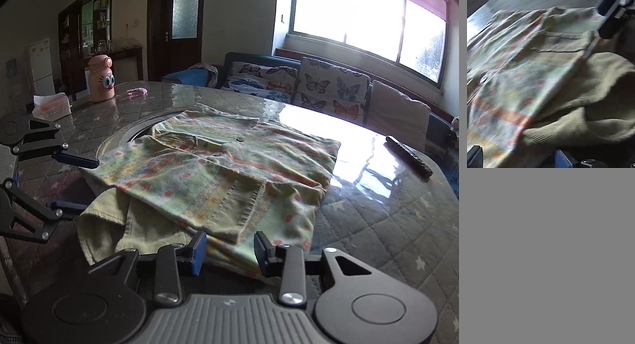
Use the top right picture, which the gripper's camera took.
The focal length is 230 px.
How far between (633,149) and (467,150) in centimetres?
15.2

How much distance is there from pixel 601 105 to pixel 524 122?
0.063 m

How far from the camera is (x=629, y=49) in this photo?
0.232 m

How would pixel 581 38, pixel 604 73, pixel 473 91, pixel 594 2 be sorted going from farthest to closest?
pixel 594 2, pixel 473 91, pixel 581 38, pixel 604 73

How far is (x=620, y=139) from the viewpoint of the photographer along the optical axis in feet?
0.479

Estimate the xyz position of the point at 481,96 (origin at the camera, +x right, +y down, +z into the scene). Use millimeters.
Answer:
(-78, 14, 246)

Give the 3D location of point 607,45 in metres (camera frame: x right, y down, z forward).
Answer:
(0.061, -0.041, 0.236)

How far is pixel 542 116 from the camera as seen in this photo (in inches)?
7.36

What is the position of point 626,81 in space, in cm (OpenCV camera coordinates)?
(5.9, -0.2, 17.1)

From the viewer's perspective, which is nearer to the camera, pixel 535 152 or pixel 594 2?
pixel 535 152

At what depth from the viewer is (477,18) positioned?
1.909 feet

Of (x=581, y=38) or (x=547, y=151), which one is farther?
(x=581, y=38)

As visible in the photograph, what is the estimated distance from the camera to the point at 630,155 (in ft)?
0.485

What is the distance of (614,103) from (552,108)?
5.2cm

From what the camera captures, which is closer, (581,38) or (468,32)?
(581,38)

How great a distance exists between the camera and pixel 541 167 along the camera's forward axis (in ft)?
0.562

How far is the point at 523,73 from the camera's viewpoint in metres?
0.247

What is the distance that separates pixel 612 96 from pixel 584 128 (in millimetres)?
41

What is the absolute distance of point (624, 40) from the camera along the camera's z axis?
24.7 cm

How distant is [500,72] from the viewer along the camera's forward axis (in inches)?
10.49

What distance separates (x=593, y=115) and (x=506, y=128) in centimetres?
7.8

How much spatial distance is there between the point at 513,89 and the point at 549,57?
0.056 meters

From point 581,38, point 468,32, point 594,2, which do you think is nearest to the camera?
point 581,38
